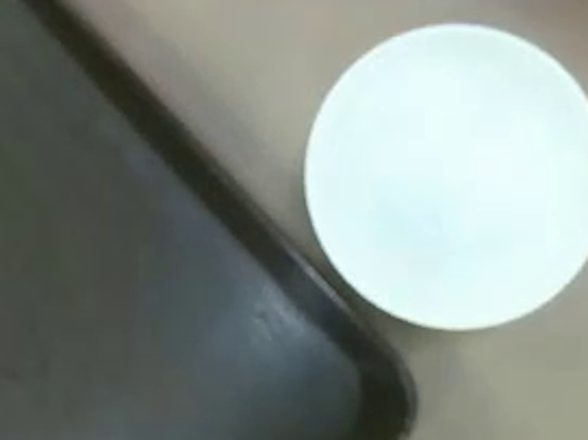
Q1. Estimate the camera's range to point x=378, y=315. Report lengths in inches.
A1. I'd say 13.1 inches.

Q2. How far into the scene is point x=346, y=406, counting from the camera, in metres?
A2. Its depth is about 0.329 metres.

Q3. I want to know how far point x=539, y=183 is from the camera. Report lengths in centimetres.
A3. It's roughly 28.3 centimetres from the lens.

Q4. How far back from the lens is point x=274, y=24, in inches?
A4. Somewhere near 13.4 inches.

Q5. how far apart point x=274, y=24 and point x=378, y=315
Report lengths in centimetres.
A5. ~13.5 centimetres

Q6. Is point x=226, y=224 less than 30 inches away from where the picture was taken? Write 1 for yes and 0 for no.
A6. 1

